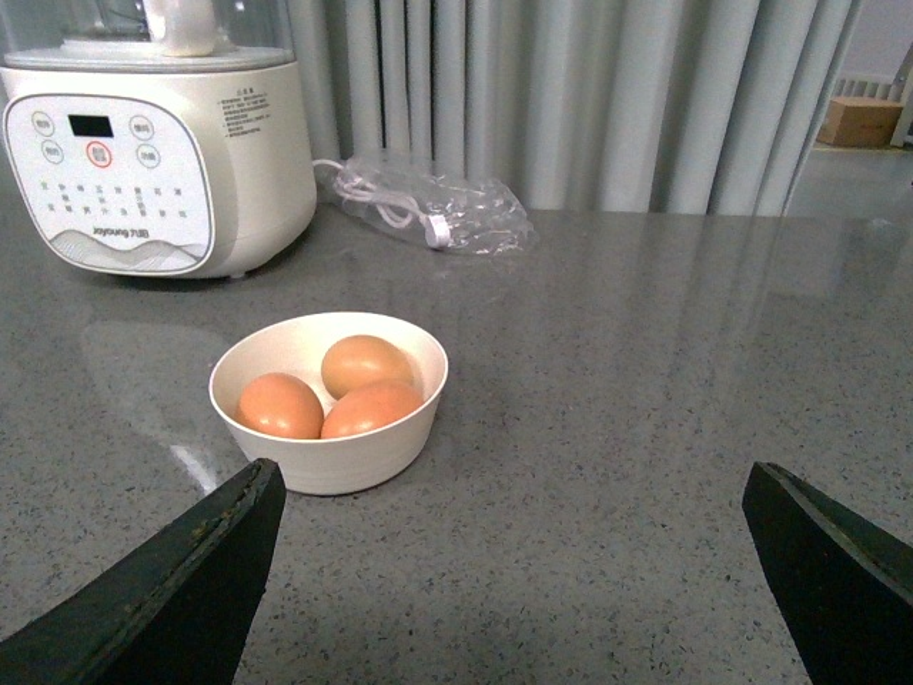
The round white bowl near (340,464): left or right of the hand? left
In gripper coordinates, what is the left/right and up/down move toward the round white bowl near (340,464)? left by 6.1cm and down by 10.2cm
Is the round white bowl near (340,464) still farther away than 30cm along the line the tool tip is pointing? no
